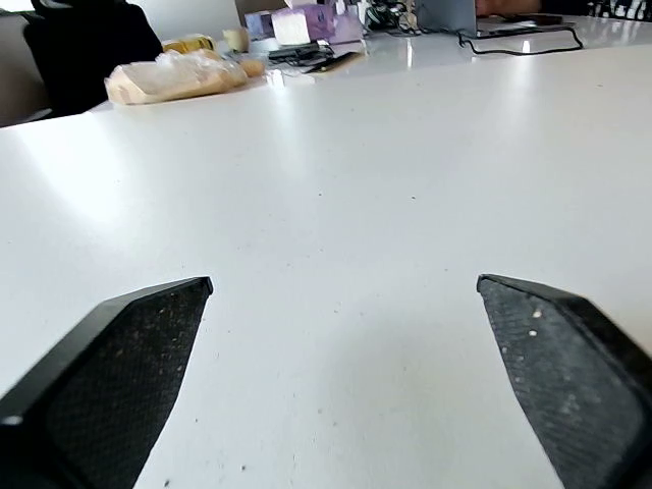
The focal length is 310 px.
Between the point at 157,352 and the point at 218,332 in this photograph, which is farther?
the point at 218,332

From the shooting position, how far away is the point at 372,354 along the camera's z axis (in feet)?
0.405

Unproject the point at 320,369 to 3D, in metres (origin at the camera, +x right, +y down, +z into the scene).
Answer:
(-0.006, 0.041, 0.120)

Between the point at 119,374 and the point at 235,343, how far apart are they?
73 mm

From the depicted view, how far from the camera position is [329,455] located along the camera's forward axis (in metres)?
0.097

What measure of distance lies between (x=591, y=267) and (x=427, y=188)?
0.111 metres

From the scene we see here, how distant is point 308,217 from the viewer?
0.211 meters

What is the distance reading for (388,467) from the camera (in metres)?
0.093

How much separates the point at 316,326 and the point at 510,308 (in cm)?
8.0

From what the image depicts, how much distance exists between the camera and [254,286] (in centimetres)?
16.1

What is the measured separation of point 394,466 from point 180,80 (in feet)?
1.926

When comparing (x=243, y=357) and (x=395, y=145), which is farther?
(x=395, y=145)

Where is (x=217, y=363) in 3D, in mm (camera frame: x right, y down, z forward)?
(-48, 41, 127)

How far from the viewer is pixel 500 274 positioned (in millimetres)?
149

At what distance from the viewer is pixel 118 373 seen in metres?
0.062

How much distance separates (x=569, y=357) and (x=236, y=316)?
0.126m

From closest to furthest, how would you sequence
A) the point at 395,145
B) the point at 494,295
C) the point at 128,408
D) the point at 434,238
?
the point at 128,408 < the point at 494,295 < the point at 434,238 < the point at 395,145

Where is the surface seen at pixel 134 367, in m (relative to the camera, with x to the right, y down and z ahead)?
(-0.043, 0.022, 0.066)

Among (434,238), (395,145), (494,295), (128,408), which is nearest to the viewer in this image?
(128,408)

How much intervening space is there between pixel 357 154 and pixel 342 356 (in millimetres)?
215

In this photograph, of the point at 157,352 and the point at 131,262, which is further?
the point at 131,262

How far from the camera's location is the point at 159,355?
7.5cm

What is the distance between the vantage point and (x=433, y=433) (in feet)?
0.324
